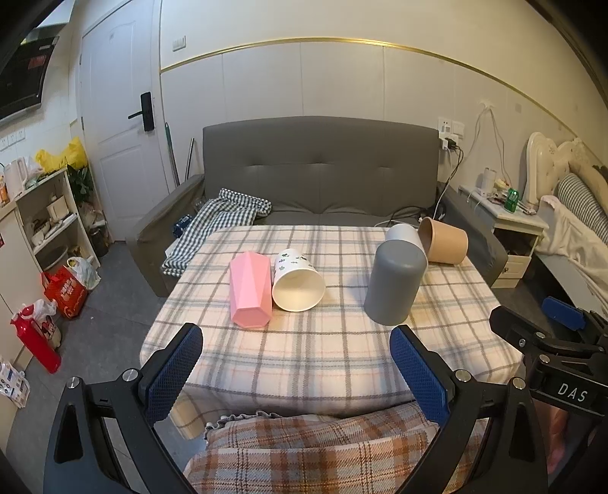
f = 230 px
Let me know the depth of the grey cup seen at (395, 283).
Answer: 26.0 cm
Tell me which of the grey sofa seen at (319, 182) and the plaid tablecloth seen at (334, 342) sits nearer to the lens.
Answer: The plaid tablecloth
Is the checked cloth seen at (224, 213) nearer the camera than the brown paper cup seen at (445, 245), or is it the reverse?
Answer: The brown paper cup
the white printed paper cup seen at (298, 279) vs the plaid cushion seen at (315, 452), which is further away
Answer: The white printed paper cup
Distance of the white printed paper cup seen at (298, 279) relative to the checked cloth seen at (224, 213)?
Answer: 72.8 cm
